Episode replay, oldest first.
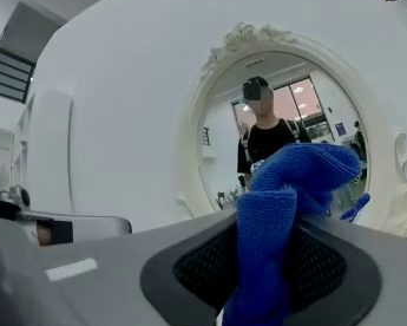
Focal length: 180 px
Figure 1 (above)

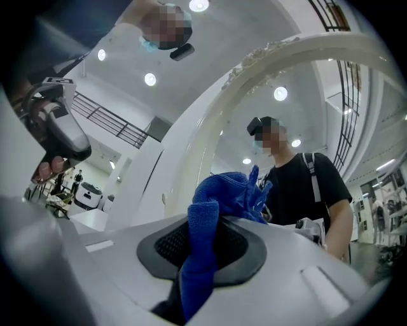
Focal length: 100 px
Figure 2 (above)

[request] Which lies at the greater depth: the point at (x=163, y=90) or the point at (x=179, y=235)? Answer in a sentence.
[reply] It's the point at (x=163, y=90).
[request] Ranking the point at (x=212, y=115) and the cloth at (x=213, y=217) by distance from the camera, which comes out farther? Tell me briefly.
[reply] Farther: the point at (x=212, y=115)
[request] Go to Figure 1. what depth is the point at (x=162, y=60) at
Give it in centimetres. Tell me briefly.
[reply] Maybe 64.9 centimeters.
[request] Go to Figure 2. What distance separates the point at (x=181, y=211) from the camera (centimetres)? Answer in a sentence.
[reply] That's 14.3 centimeters.
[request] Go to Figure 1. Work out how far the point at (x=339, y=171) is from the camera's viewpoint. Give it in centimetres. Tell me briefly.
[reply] Roughly 7.8 centimeters from the viewpoint.
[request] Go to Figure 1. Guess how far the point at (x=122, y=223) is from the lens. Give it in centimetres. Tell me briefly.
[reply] Looks like 20.0 centimeters.
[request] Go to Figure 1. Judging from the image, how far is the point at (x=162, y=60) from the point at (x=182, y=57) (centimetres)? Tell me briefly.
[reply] ~10.3 centimeters
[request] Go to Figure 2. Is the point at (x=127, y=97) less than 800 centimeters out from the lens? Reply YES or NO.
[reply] YES
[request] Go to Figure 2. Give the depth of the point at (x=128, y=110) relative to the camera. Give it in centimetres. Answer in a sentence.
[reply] The depth is 345.3 centimeters.
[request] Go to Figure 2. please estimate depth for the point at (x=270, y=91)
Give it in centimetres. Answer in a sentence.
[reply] The depth is 298.8 centimeters.
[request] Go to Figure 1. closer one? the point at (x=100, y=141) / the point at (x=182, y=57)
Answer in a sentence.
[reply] The point at (x=182, y=57) is the nearer one.
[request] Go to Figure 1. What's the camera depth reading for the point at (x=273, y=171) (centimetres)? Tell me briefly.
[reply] About 9.2 centimeters from the camera.
